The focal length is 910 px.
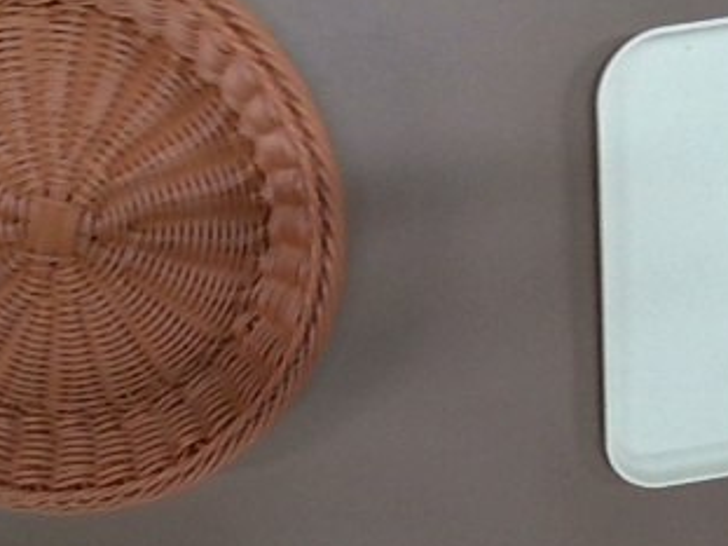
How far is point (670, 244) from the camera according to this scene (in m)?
0.530

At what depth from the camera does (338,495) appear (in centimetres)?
54.6

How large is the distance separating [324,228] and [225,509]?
201 millimetres

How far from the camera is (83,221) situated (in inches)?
18.50

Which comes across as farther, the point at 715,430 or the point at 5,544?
the point at 715,430

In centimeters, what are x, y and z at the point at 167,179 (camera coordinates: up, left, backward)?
(4.8, 10.2, -47.0)

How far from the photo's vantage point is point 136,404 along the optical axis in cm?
49.5

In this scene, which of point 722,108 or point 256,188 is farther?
point 722,108

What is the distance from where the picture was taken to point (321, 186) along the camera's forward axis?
436mm

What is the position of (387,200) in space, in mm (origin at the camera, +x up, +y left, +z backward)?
(38, -12, -503)

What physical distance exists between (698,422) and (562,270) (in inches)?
5.28

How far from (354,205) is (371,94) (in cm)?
5.8

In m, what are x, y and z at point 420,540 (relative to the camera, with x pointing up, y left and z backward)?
(-0.167, -0.035, -0.561)

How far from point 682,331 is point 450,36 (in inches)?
8.59

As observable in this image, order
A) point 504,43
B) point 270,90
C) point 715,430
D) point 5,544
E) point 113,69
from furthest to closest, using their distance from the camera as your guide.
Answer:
point 715,430 → point 5,544 → point 504,43 → point 113,69 → point 270,90

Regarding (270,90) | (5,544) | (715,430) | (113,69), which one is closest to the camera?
(270,90)

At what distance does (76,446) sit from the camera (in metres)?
0.485

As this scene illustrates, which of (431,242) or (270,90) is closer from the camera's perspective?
(270,90)

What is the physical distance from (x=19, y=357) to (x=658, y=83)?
374 millimetres

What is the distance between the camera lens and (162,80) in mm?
457

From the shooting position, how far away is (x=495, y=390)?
541 millimetres

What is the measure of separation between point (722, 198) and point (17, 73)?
0.382 m

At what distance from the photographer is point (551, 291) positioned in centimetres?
53.0
